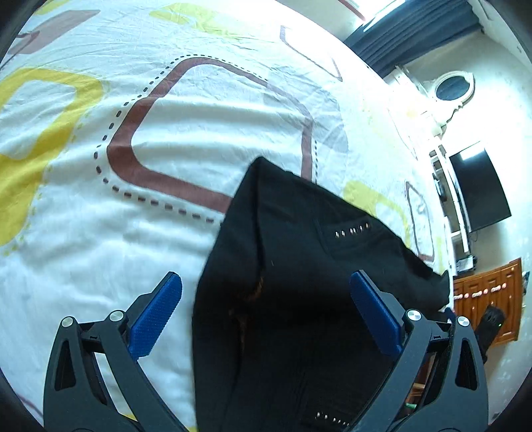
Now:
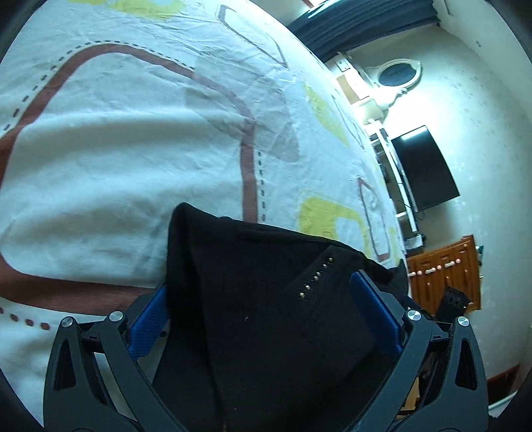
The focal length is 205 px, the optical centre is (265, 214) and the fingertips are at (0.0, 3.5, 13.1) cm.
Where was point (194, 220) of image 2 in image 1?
[265, 168]
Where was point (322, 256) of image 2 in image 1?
[360, 220]
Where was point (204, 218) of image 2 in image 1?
[274, 169]
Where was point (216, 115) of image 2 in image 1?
[285, 112]
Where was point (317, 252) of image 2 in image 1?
[355, 215]
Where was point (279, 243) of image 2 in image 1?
[325, 197]
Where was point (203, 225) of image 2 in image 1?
[272, 172]
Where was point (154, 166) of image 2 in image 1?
[245, 135]
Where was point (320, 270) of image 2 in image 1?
[357, 228]
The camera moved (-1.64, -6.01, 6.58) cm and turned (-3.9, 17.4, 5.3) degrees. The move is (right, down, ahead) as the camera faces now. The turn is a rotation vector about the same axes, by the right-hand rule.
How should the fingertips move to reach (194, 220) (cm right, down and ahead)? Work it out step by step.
Same point in image 1: (265, 168)
Lens distortion: small
Without the rotation = (265, 168) rotated by (3.9, -17.4, -5.3) degrees = (195, 153)
Parallax in y = 153 − 220 = -67 px
Pixels from centre = 153 − 214 = -61 px
Depth = (focal length × move down − pixels from centre × move ahead) / parallax = (205 × (-6.01) − (-61) × 6.58) / (-67) = (-1232.05 − (-401.38)) / (-67) = -830.67 / (-67) = 12.4 cm
Right of the camera ≈ -4.5 cm
Down from the camera ≈ 0.4 cm
Offset = (right, down, depth) − fingertips = (-4.5, 0.4, 12.4) − (0.0, 3.5, 13.1) = (-4.5, -3.1, -0.7) cm
Is that point where the fingertips would close? no
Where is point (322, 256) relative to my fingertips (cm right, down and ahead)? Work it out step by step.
Same point in image 1: (360, 220)
Lens distortion: small
Without the rotation = (360, 220) rotated by (3.9, -17.4, -5.3) degrees = (292, 201)
Parallax in y = 201 − 256 = -55 px
Pixels from centre = 201 − 214 = -13 px
Depth = (focal length × move down − pixels from centre × move ahead) / parallax = (205 × (-6.01) − (-13) × 6.58) / (-55) = (-1232.05 − (-85.54)) / (-55) = -1146.51 / (-55) = 20.8 cm
Right of the camera ≈ 6.0 cm
Down from the camera ≈ 4.4 cm
Offset = (right, down, depth) − fingertips = (6.0, 4.4, 20.8) − (0.0, 3.5, 13.1) = (6.0, 0.9, 7.7) cm
Is that point where the fingertips would close? no
